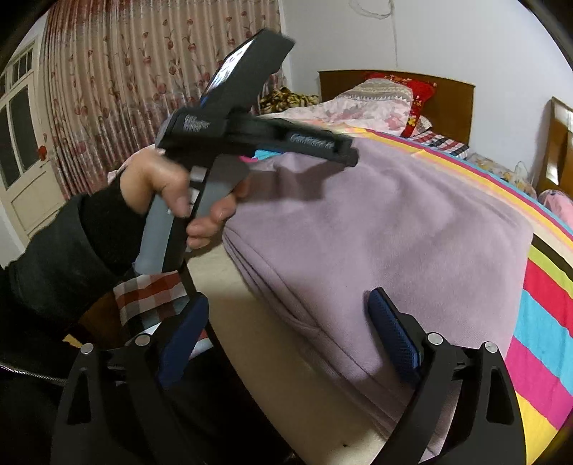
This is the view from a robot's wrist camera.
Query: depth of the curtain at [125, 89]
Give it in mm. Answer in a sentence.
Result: Measured from the camera, the curtain at [125, 89] is 1134mm away.
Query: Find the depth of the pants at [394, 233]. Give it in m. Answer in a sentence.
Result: The pants at [394, 233] has a depth from the camera of 0.157m.
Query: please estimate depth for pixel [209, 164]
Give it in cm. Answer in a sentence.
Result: The z-distance from the camera to pixel [209, 164] is 14.4cm.
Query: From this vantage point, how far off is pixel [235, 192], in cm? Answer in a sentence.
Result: From the lens, pixel [235, 192] is about 16.9cm away.
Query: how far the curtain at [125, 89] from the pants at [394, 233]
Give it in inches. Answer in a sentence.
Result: The segment joining the curtain at [125, 89] and the pants at [394, 233] has a length of 82.5in.
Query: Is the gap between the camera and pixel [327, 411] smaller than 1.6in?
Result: no
